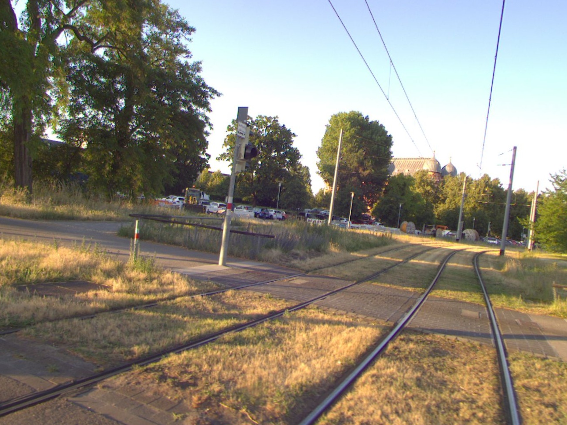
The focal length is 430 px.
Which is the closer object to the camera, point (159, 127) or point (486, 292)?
point (486, 292)

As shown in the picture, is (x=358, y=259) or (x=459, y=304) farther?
(x=358, y=259)

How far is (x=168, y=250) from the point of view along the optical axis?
38.9 feet

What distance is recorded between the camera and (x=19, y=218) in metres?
14.4

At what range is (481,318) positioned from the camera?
8474 mm

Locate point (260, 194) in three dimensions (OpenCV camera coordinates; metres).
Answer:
(-3.79, -2.81, 70.02)

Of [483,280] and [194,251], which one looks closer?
[194,251]

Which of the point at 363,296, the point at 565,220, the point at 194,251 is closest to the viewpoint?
the point at 363,296

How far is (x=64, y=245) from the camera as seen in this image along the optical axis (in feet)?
33.3

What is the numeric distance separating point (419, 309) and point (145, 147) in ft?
76.2

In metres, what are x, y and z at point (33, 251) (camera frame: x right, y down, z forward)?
(-4.61, 0.68, 8.05)

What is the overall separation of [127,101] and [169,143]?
4163mm

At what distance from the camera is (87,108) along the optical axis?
2498 centimetres

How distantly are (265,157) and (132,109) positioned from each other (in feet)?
157

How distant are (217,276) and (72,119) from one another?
1904cm

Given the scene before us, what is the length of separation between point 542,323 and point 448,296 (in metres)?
2.32

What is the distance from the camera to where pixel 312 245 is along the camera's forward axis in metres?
17.1

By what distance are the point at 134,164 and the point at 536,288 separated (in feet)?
72.7

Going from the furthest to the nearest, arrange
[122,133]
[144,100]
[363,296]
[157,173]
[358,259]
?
[157,173] → [122,133] → [144,100] → [358,259] → [363,296]

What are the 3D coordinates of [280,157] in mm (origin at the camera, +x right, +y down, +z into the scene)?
(-469, -8965, 72948)

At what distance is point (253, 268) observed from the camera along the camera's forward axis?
11.0 m

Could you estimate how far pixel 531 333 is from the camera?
24.7 feet

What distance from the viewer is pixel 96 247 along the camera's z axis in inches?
421
